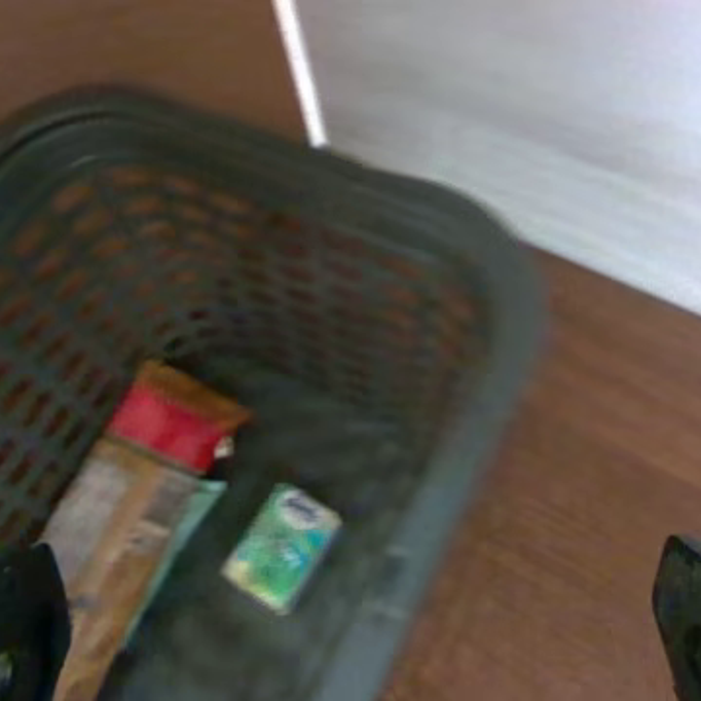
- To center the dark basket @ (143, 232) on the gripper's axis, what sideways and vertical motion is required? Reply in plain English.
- Aligning the claw with the dark basket @ (143, 232) in the end effector's frame takes 143 millimetres left and 37 millimetres down.
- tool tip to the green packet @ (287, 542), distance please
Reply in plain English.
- The green packet @ (287, 542) sits 386 millimetres from the gripper's fingertips.
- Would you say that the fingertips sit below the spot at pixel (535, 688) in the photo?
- No.
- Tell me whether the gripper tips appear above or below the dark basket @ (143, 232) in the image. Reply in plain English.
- In the image, the gripper tips are below the dark basket @ (143, 232).
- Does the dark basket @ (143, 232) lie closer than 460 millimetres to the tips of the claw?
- Yes
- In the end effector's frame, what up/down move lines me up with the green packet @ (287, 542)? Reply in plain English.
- For the arm to point straight at the green packet @ (287, 542), its up/down shift in the gripper frame is 256 millimetres down.
